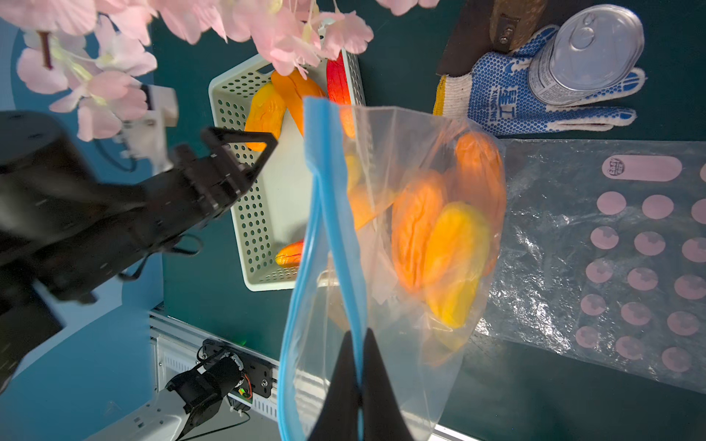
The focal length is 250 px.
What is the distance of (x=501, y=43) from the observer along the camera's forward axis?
0.301 meters

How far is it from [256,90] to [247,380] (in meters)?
0.555

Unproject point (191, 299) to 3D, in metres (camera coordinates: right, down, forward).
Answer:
(-0.402, 0.216, 0.615)

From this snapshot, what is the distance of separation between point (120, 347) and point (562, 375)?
912 mm

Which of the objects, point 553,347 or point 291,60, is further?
point 553,347

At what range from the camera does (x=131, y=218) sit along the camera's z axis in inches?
8.17

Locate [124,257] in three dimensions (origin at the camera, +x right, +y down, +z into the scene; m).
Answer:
(-0.194, 0.041, 0.210)

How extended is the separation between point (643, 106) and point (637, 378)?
302mm

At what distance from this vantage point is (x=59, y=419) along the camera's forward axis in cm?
53.6

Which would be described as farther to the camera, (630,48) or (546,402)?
(546,402)

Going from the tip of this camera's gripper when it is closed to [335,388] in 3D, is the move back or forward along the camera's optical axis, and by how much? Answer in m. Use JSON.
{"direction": "back", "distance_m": 0.027}

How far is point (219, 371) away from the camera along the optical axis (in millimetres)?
510

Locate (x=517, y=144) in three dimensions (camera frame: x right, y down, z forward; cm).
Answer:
(21.7, -7.6, 32.6)

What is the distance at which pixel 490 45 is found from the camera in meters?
0.322

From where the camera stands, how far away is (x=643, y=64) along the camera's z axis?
27.7 cm

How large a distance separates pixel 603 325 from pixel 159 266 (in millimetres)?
897

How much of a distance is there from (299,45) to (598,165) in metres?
0.363

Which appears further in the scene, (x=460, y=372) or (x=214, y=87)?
(x=214, y=87)

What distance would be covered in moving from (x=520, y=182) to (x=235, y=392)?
0.677 meters

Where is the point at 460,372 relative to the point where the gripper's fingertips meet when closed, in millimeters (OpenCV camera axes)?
(165, 187, 284)

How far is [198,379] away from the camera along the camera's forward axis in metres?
0.477

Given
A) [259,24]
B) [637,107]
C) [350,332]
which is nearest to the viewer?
[350,332]

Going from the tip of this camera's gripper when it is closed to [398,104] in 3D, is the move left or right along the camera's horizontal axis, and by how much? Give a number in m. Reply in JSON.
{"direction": "right", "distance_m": 0.069}

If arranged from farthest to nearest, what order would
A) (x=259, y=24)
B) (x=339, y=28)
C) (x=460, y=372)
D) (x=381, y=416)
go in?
1. (x=460, y=372)
2. (x=339, y=28)
3. (x=259, y=24)
4. (x=381, y=416)

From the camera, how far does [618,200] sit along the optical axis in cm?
29.3

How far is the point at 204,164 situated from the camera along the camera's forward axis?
24.3cm

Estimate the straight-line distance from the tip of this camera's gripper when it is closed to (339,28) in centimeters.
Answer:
17.2
